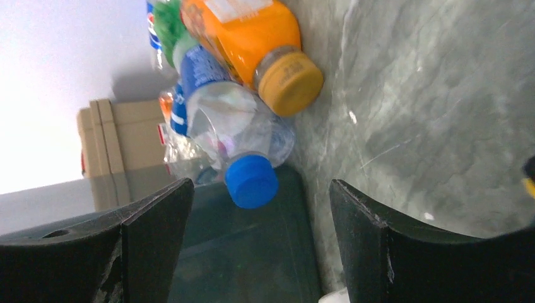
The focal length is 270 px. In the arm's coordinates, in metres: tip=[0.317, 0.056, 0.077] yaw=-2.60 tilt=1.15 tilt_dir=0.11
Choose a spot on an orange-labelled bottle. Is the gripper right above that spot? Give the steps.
Orange-labelled bottle: at (246, 29)
Where the gripper would land: (353, 159)
Offset right in the image: about -0.058 m
Offset up in the image: about 0.074 m
Image right, in the arm's axes = (cos(yaw), sin(yaw)) = (cos(-2.60), sin(-2.60)) = (-0.857, -0.516)
Image up, in the arm's axes = (-sin(yaw), cos(yaw)) = (0.516, -0.857)
Move = offset right * image right + offset up * image up = -0.058 * (-0.857, -0.516) + 0.074 * (0.516, -0.857) = (0.088, -0.033) m
New position = tip + move = (0.317, 0.056) + (0.088, -0.033) = (0.405, 0.023) m
Length of the move = sqrt(0.088^2 + (-0.033)^2) = 0.094 m
Lined up (within 0.02 m)? 0.094 >= 0.02, so no
